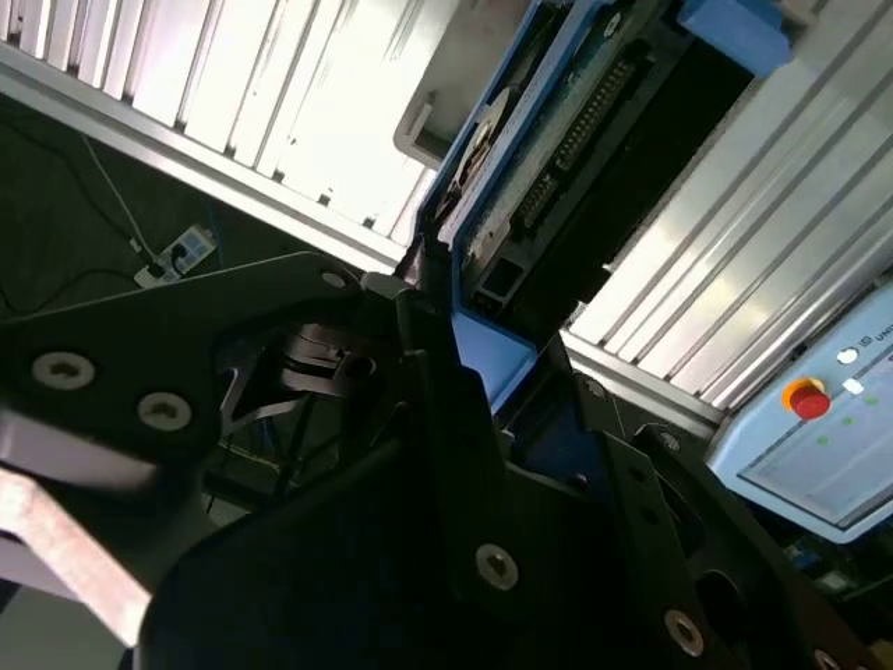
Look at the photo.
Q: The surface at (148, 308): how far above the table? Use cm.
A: about 36.2 centimetres
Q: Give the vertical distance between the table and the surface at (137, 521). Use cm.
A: about 38.9 centimetres
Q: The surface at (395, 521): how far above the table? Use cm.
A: about 38.1 centimetres
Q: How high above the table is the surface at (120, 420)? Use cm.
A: about 38.3 centimetres
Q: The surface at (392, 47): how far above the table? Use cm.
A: about 0.0 centimetres
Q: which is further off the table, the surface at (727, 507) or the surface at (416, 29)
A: the surface at (727, 507)
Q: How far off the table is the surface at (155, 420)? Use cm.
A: about 38.2 centimetres
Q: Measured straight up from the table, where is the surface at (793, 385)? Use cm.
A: about 3.2 centimetres
